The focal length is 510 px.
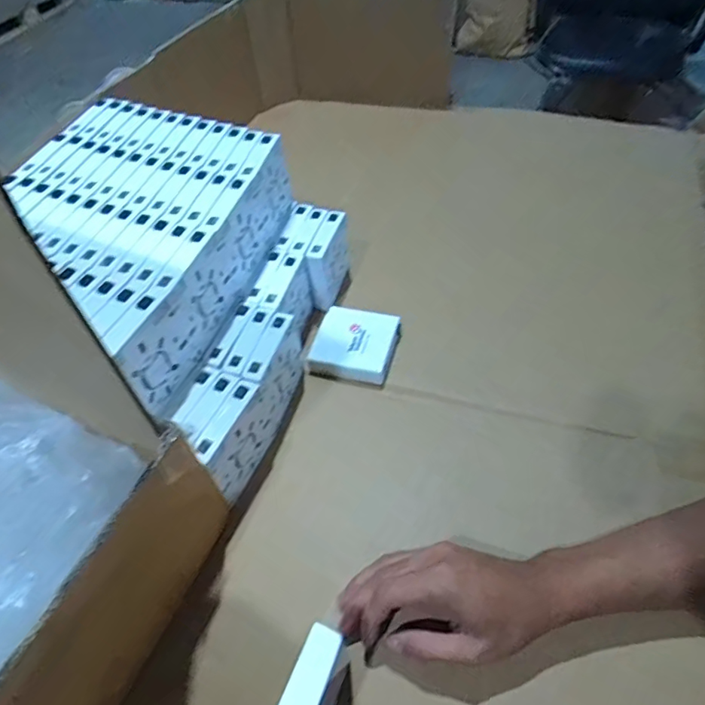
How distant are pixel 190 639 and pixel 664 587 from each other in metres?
0.357

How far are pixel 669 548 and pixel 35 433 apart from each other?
49.4 cm

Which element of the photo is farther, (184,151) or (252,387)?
(184,151)

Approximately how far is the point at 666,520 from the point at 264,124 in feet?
2.860

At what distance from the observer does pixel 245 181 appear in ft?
1.699

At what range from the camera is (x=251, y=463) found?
0.494 m

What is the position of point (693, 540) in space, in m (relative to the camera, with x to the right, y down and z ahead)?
(0.250, 0.138, 0.378)

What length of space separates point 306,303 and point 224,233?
143 mm

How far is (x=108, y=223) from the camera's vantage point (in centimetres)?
48.1

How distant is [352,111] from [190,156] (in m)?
0.445

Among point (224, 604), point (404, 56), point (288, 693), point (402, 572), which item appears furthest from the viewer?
point (404, 56)

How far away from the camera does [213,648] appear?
0.408 meters

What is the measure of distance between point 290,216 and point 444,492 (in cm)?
36.1

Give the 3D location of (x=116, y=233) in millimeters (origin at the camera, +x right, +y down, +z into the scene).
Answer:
(-216, -109, 471)

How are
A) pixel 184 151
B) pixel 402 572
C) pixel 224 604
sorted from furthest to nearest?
pixel 184 151, pixel 224 604, pixel 402 572

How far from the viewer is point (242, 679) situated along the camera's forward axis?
0.390 meters

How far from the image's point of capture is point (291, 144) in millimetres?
944

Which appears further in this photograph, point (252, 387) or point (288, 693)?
point (252, 387)

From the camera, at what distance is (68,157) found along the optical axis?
55.5cm

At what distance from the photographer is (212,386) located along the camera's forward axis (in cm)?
46.2

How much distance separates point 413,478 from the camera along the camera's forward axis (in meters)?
0.488

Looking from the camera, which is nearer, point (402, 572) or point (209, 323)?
point (402, 572)

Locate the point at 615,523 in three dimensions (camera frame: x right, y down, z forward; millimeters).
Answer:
(229, 148, 447)
